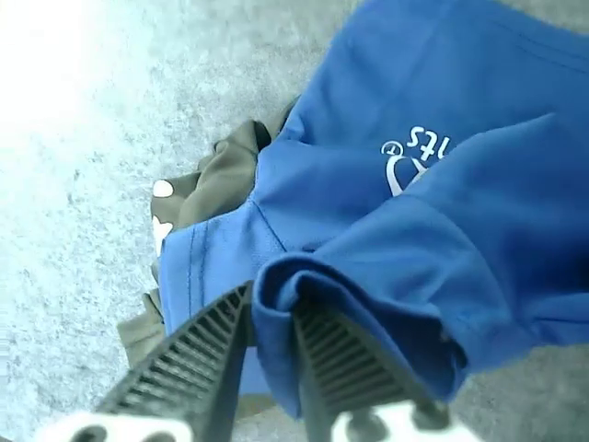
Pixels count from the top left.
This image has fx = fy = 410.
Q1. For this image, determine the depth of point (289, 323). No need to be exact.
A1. approx. 11 cm

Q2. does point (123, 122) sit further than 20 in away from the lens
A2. no

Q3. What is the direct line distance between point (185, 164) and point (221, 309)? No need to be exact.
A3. approx. 19 cm

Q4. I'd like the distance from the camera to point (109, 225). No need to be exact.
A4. approx. 30 cm

